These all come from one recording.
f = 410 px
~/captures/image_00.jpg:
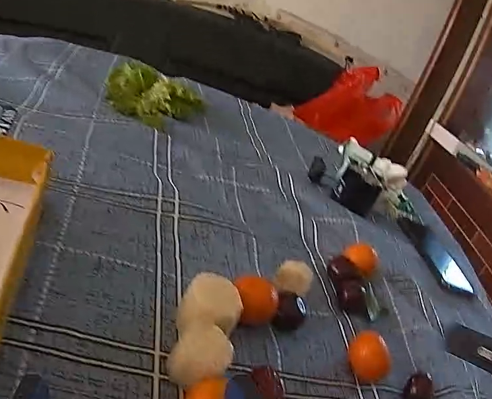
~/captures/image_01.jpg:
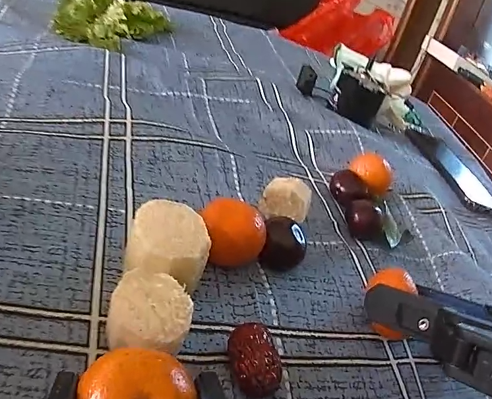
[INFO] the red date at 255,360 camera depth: 14.6 cm
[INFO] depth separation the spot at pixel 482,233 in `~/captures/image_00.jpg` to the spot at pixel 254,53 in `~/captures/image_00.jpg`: 44.0 cm
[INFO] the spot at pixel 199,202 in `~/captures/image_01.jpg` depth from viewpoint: 23.3 cm
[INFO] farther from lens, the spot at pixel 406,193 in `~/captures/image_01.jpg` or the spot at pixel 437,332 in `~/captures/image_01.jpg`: the spot at pixel 406,193 in `~/captures/image_01.jpg`
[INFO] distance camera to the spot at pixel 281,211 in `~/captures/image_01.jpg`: 24.3 cm
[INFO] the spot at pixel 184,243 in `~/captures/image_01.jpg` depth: 16.1 cm
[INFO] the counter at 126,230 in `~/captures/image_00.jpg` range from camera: 29.1 cm
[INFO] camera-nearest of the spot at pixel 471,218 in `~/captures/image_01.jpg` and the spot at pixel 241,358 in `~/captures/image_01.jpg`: the spot at pixel 241,358 in `~/captures/image_01.jpg`
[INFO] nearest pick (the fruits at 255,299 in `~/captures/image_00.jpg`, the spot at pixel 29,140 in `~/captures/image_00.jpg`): the fruits at 255,299 in `~/captures/image_00.jpg`
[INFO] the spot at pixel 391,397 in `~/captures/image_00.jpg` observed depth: 27.4 cm
